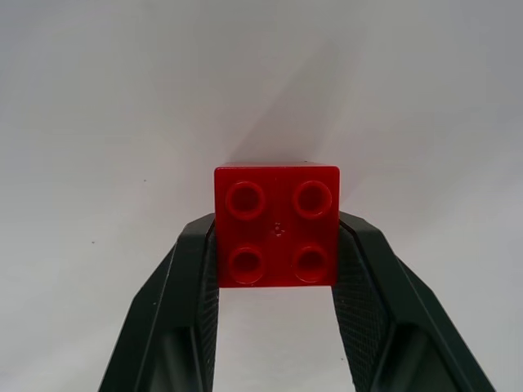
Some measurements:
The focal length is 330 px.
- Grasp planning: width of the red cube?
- 31 millimeters.
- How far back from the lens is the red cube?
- 82 millimeters.
